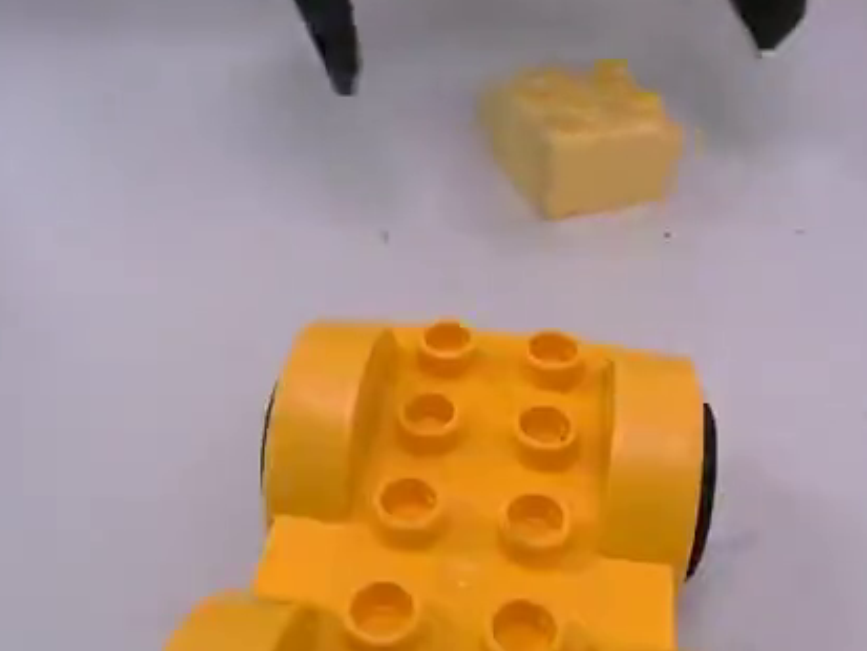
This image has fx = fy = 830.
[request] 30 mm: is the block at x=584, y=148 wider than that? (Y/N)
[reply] Y
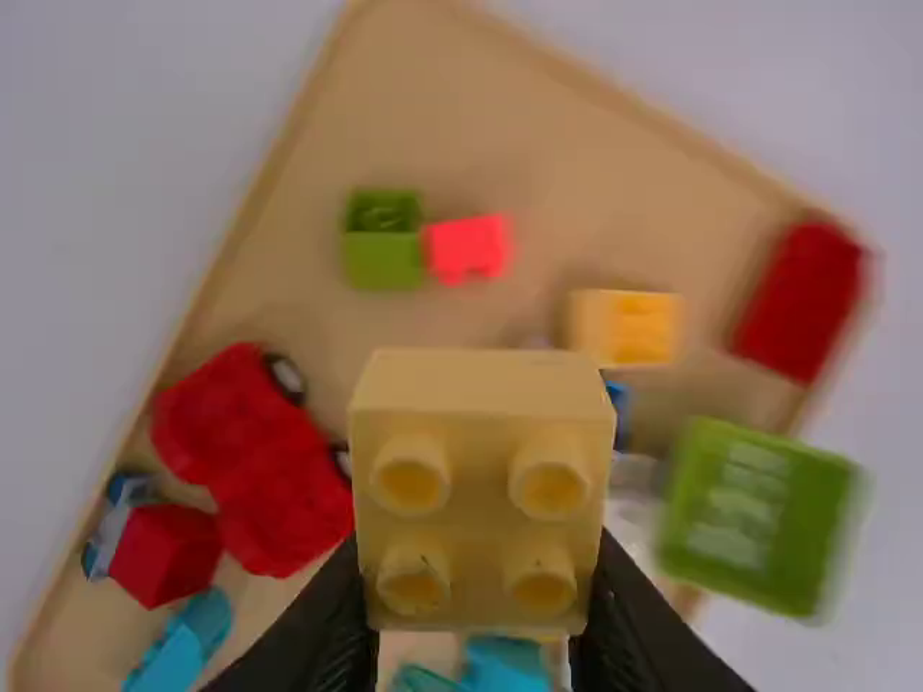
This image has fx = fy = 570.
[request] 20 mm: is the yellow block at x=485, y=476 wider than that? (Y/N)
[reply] Y
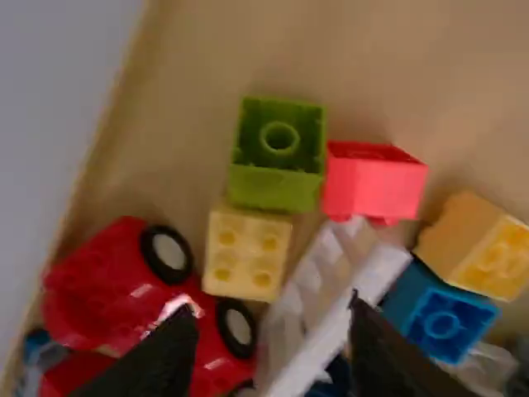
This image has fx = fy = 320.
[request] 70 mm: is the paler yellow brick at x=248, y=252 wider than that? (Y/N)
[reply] N
